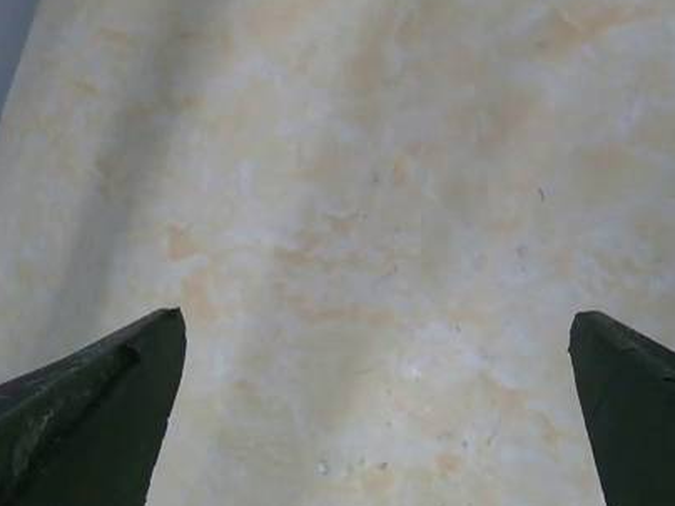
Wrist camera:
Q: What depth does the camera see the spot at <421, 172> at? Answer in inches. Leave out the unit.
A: 14.9
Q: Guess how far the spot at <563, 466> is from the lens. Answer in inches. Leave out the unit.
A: 12.3
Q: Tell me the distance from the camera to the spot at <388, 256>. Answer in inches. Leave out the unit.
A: 15.2
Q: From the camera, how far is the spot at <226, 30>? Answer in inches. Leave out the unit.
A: 19.6
